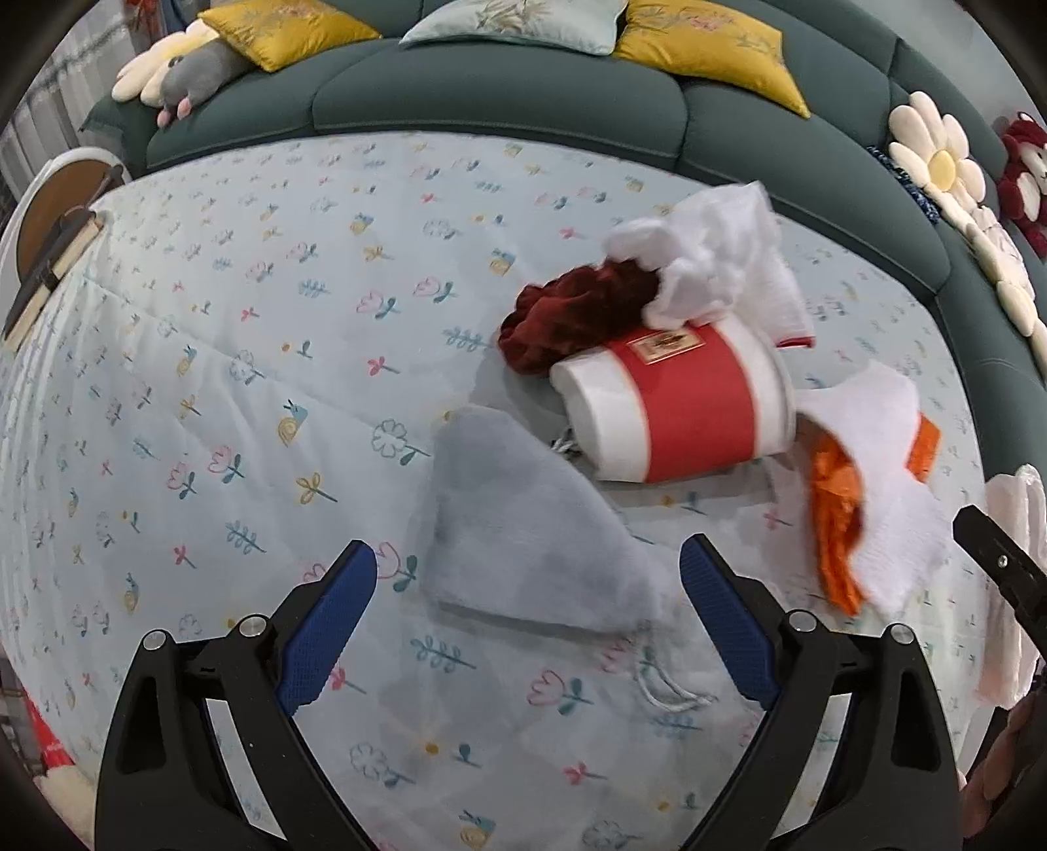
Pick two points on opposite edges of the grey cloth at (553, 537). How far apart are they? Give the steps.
Actual span ≈ 5.7 cm
Opposite edges: (538, 622), (567, 461)
Span in the image = √((567 − 538)² + (622 − 461)²) = 164 px
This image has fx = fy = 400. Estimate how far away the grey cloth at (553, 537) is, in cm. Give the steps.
Depth = focal length × actual span ÷ span in the image = 400 × 5.7 ÷ 164 = 13.9 cm
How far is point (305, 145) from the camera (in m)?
0.27
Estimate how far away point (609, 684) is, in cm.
12.7
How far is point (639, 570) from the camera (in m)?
0.13
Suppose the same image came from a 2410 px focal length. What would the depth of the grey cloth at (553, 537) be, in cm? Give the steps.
Depth = focal length × actual span ÷ span in the image = 2410 × 5.7 ÷ 164 = 83.8 cm
